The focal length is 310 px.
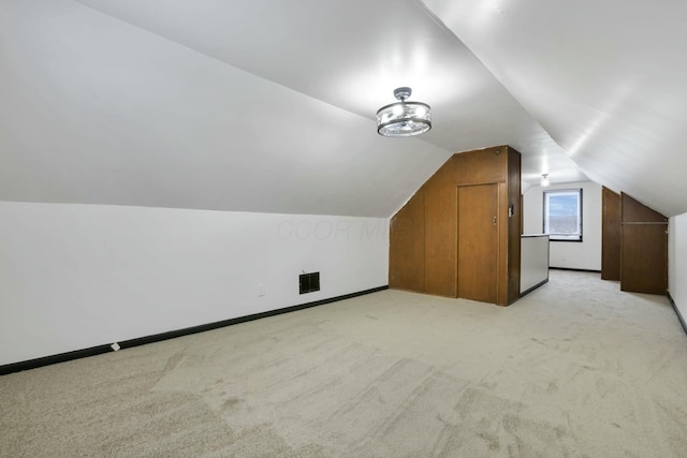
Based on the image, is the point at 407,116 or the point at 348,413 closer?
the point at 348,413

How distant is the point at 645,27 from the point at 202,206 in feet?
11.1

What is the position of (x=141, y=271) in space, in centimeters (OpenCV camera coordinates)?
(-188, 40, 293)

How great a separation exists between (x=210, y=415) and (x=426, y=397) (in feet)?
4.32

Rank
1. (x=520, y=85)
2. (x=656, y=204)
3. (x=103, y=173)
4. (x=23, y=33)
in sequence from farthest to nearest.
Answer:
1. (x=656, y=204)
2. (x=103, y=173)
3. (x=520, y=85)
4. (x=23, y=33)

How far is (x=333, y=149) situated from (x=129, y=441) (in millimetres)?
2951

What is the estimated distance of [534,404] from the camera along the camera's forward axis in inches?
75.8

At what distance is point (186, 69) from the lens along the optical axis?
2.12 m

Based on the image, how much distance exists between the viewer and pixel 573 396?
79.7 inches

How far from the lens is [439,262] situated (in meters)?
5.00

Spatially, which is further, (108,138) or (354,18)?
(108,138)

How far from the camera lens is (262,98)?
2.59 m

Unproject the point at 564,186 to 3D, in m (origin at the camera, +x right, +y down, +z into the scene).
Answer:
(5.52, -1.08, 7.88)

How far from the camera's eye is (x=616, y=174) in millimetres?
3607

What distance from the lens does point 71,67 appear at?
1854 millimetres

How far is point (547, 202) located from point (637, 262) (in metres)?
3.34

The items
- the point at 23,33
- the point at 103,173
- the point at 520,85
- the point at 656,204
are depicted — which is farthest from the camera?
the point at 656,204

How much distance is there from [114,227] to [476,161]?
4.48 metres

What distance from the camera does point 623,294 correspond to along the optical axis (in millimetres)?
5055

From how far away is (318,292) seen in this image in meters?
4.51

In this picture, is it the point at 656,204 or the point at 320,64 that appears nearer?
the point at 320,64

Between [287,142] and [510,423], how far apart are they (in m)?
2.81

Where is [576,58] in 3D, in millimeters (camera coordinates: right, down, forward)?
(900, -658, 1213)
